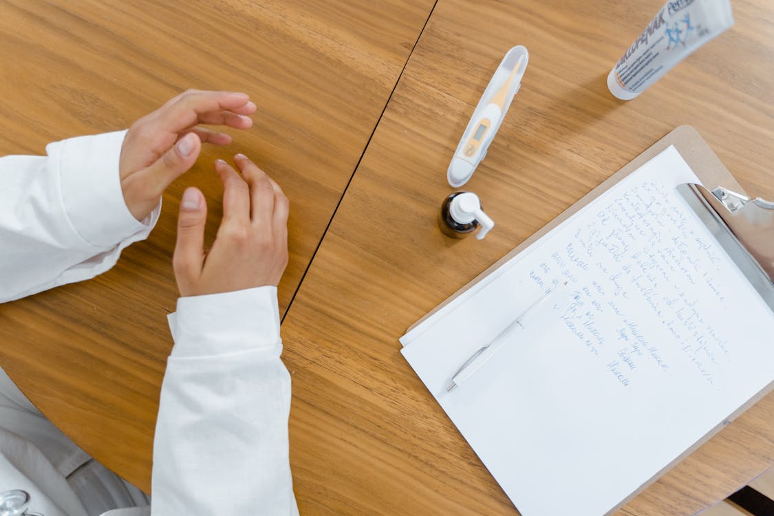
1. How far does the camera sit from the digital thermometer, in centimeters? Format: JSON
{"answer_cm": 47.4}
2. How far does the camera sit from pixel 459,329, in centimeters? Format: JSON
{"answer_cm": 49.3}
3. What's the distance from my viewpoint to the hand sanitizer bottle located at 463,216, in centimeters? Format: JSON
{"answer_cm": 45.9}
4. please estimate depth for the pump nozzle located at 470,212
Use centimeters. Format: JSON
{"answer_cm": 44.9}
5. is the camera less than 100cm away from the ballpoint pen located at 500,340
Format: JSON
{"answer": true}
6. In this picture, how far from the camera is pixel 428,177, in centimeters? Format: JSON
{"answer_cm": 51.1}
